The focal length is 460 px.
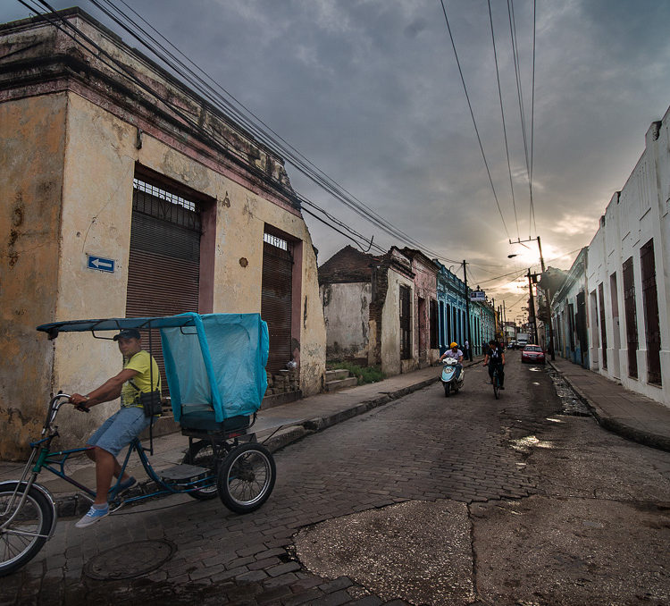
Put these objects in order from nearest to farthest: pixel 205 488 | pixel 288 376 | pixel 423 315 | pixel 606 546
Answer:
pixel 606 546 → pixel 205 488 → pixel 288 376 → pixel 423 315

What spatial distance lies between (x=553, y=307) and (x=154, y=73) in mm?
47545

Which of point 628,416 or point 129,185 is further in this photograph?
point 628,416

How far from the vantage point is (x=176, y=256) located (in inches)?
329

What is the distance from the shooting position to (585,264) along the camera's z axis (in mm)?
22266

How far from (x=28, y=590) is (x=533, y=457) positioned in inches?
226

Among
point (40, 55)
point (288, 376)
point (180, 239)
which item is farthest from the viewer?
point (288, 376)

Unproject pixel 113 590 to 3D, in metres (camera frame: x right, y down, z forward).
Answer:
(-1.42, 1.84, 2.93)

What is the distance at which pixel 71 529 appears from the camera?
4109 mm

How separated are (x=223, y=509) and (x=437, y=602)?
2.46m

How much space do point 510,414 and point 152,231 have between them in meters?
8.09

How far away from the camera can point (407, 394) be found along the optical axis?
47.5ft

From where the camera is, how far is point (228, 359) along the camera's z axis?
4.67 meters

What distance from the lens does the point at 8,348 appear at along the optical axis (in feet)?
19.6

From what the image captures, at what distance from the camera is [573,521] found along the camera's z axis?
3953 millimetres

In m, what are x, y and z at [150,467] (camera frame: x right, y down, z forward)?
(-1.62, 1.45, 4.01)

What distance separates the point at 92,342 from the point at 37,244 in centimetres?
146

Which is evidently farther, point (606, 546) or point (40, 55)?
point (40, 55)

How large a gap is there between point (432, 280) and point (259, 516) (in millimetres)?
25843

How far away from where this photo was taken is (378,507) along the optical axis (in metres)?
4.27

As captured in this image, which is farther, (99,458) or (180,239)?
(180,239)

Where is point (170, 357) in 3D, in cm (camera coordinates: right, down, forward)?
(-174, 57, 482)

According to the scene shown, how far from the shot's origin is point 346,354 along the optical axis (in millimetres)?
19938
